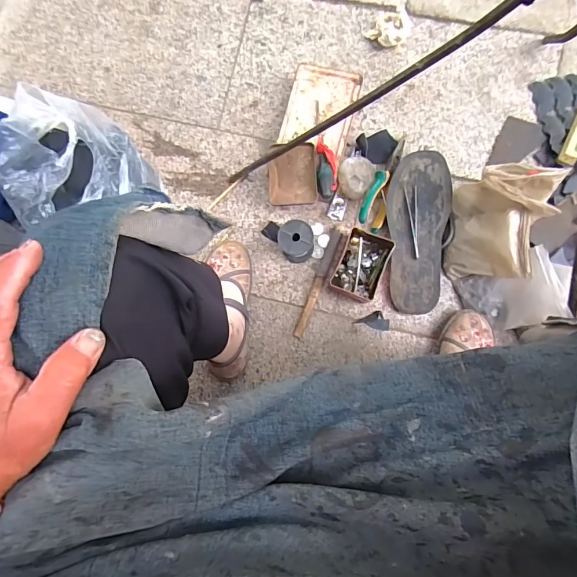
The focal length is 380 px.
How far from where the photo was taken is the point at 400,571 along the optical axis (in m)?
0.239

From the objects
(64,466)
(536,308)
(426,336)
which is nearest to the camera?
(64,466)

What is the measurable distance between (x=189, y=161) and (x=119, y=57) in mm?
267

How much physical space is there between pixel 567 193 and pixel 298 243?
18.23 inches

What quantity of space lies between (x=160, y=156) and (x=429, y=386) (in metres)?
0.675

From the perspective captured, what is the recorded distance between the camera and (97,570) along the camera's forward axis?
0.224m

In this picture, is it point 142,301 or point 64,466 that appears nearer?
point 64,466

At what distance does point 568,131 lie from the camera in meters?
0.674

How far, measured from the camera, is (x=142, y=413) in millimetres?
214

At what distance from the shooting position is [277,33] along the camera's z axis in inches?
29.95

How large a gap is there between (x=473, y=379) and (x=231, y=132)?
2.141 feet

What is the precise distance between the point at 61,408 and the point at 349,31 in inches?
32.02

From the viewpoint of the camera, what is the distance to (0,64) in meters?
0.797

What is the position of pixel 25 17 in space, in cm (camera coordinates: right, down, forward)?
(-54.9, -56.6, 80.4)

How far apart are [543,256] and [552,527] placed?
1.586ft

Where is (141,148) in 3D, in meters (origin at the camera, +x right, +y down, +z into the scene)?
(-0.291, -0.276, 0.759)

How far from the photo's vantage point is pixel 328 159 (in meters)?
0.654

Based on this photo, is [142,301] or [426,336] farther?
[426,336]

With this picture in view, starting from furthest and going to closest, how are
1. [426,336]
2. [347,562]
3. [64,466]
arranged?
[426,336], [347,562], [64,466]

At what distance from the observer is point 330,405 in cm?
30.0

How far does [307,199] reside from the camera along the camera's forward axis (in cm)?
67.1

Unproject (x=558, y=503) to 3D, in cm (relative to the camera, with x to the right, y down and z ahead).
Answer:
(15.5, 12.3, 22.0)

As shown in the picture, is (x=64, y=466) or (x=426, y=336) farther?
(x=426, y=336)
